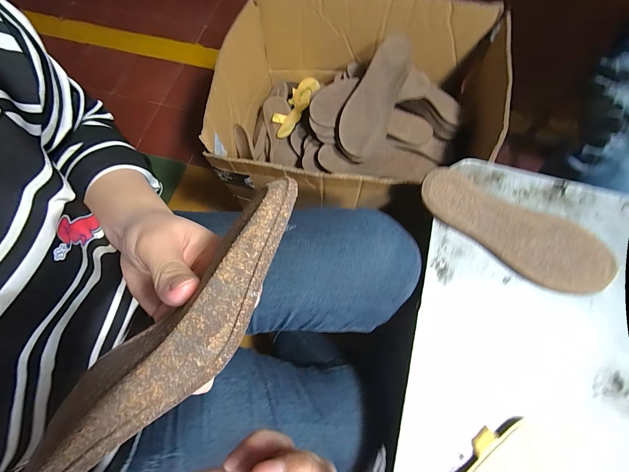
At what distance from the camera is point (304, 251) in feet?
0.98

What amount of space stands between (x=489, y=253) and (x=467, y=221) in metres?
0.05

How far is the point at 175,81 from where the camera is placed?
43.32 inches

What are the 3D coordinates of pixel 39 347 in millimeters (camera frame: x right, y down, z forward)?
(-198, 80, 203)

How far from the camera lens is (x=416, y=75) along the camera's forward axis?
0.64 meters

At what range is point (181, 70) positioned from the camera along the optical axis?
112.9 centimetres

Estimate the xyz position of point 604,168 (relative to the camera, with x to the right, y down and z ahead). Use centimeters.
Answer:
(39.7, -9.3, 42.2)

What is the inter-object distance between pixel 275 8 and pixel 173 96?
62.7cm

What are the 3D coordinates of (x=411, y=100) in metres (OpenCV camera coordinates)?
(0.202, -0.284, 0.635)

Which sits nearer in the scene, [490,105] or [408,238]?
[408,238]

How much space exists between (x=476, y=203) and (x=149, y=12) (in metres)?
1.76

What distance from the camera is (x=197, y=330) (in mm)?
118

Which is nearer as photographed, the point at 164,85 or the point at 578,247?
the point at 578,247

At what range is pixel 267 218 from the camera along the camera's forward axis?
11.8 cm

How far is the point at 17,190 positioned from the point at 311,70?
0.76 metres

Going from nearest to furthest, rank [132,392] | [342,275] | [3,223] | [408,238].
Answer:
[132,392] → [3,223] → [342,275] → [408,238]

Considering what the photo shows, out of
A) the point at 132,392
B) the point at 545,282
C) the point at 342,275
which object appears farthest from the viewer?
the point at 545,282

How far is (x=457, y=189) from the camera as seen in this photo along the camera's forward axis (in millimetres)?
382

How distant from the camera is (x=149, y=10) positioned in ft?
4.60

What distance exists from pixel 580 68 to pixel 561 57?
62mm

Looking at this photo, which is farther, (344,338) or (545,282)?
(344,338)

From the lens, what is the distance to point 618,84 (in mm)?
501
